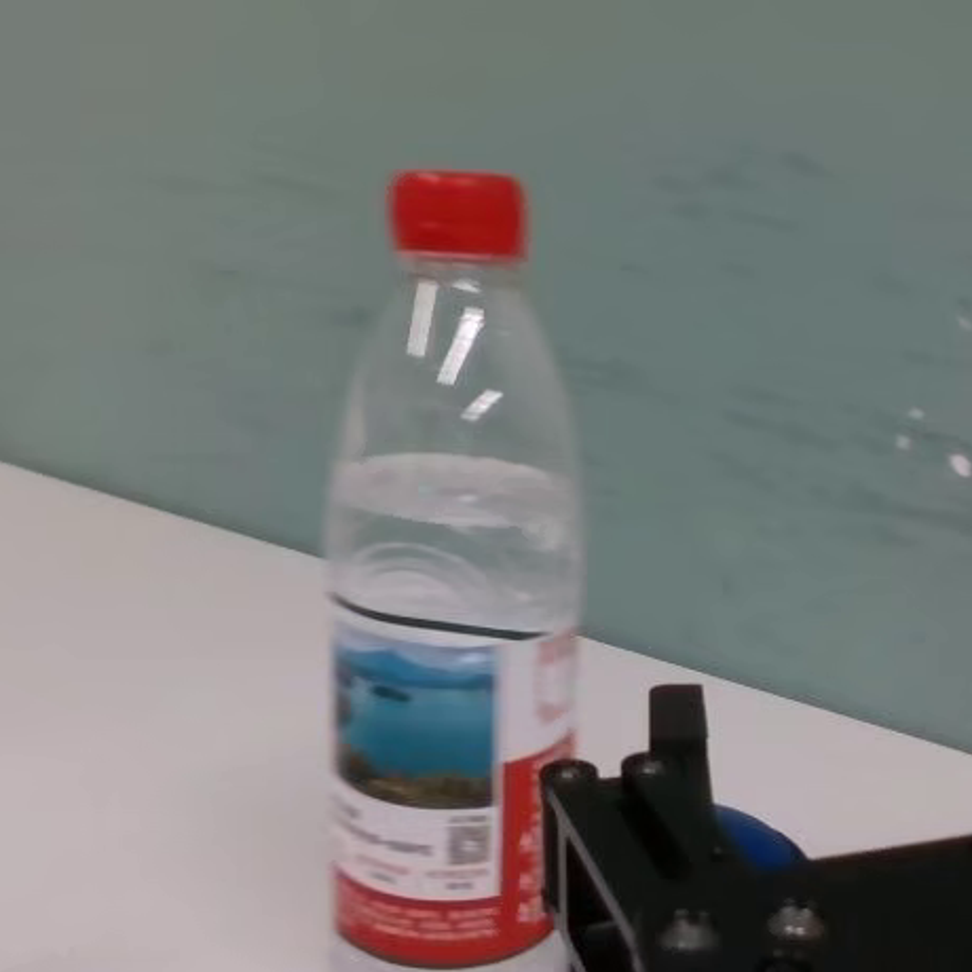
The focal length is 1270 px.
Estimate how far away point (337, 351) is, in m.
0.724
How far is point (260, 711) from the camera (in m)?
0.547
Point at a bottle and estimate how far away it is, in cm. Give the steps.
Location: (455, 550)
Edge pixels: (332, 592), (580, 592)
Apparent size = 580 - 332 = 248 px
True size ≈ 6.0 cm
Depth = focal length * true size / apparent size = 1270 * 6.0 / 248 = 30.7 cm
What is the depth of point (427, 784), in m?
0.304
